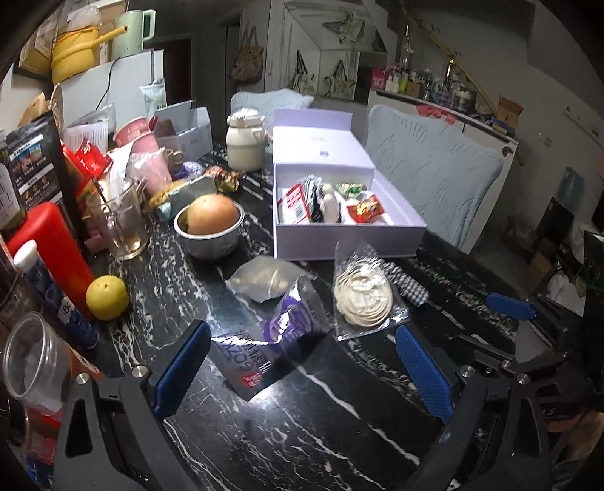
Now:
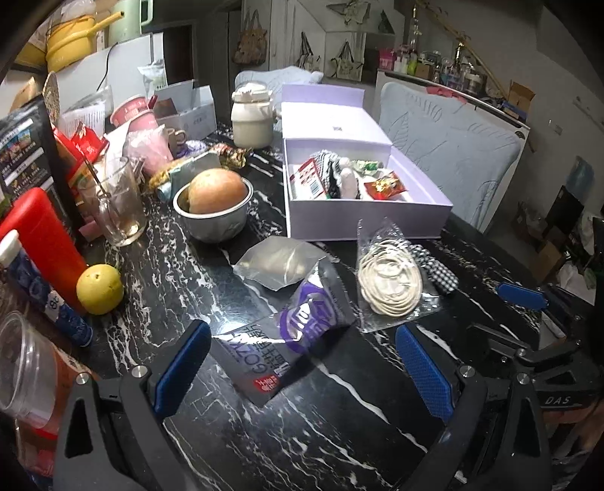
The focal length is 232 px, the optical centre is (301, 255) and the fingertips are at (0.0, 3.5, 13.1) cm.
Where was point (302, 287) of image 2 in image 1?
[283, 300]
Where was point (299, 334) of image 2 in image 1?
[279, 338]
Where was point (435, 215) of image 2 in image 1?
[411, 235]
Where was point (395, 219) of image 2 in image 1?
[370, 240]
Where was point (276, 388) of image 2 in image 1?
[260, 384]
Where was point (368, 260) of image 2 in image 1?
[344, 278]
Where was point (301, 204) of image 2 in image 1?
[286, 228]
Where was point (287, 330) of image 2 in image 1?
[270, 334]
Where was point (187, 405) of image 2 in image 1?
[184, 399]
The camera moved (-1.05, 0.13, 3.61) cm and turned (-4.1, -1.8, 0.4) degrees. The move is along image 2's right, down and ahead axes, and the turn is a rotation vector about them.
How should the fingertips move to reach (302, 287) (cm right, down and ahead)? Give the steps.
In image 1: (283, 300)
Lens distortion: small
With the camera's turn undone = (283, 300) rotated by (4.1, 1.8, -0.4) degrees = (291, 283)
Disparity in x = 291 - 302 = -11 px
Pixels from centre = 291 - 301 = -10 px
Depth = (focal length × move right - pixels from centre × move ahead) / disparity = (232 × (-1.05) - (-10) × 3.61) / (-11) = (-243.6 - (-36.1)) / (-11) = -207.5 / (-11) = 18.9 cm
Right of the camera = (x - centre x) × depth / focal length = (302 - 301) × 18.9 / 232 = 0.1 cm
Down from the camera = (y - centre y) × depth / focal length = (287 - 255) × 18.9 / 232 = 2.6 cm
From the fingertips = (right, down, depth) - fingertips = (0.1, 2.6, 18.9) - (0.0, 3.5, 13.1) = (0.1, -0.9, 5.8) cm
Would the fingertips close on that exact spot? no
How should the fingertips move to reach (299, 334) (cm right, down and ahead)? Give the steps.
In image 1: (279, 338)
Lens distortion: small
With the camera's turn undone = (279, 338) rotated by (4.1, 1.8, -0.4) degrees = (287, 320)
Disparity in y = 320 - 334 = -14 px
Pixels from centre = 320 - 255 = 65 px
Depth = (focal length × move down - pixels from centre × move ahead) / disparity = (232 × 0.13 - 65 × 3.61) / (-14) = (30.16 - 234.65) / (-14) = -204.49 / (-14) = 14.6 cm
Right of the camera ≈ -0.1 cm
Down from the camera ≈ 5.2 cm
From the fingertips = (right, down, depth) - fingertips = (-0.1, 5.2, 14.6) - (0.0, 3.5, 13.1) = (-0.1, 1.7, 1.5) cm
Would the fingertips close on that exact spot? no
